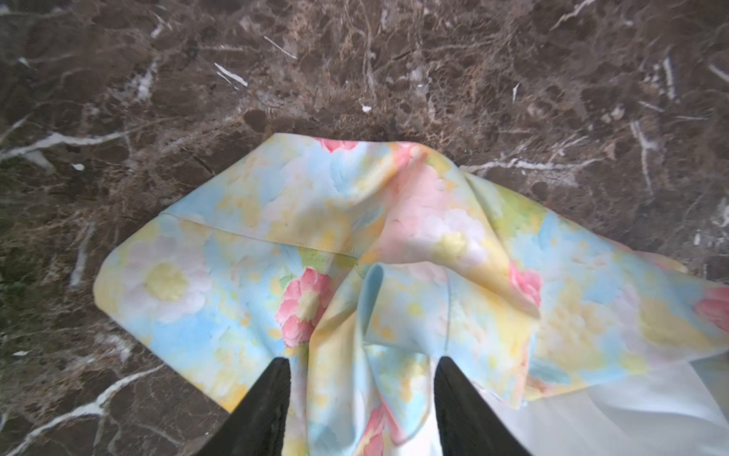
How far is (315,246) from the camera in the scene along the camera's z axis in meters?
0.172

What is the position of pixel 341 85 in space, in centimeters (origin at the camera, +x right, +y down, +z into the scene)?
(-1.6, -10.6, 20.3)

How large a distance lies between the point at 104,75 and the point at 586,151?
39.3 centimetres

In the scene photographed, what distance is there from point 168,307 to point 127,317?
2.4 centimetres

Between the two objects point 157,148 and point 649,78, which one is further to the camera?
point 649,78

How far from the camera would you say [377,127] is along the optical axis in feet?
0.680

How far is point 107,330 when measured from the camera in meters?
0.176

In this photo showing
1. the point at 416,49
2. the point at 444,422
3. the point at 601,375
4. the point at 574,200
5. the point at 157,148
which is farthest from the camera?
the point at 574,200

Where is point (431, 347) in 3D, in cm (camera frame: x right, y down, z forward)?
(3.5, 5.5, 12.6)

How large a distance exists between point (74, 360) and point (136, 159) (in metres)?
0.135

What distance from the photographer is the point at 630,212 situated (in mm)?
244

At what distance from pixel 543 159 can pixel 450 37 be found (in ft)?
0.426

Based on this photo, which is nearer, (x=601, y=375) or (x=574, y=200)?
(x=601, y=375)

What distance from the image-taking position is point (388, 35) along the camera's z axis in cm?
20.9

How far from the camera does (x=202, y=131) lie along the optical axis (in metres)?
0.187

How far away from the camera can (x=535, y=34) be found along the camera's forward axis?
230 millimetres

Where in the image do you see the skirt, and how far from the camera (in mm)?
(276, 221), 171 mm

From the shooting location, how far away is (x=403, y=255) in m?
0.158
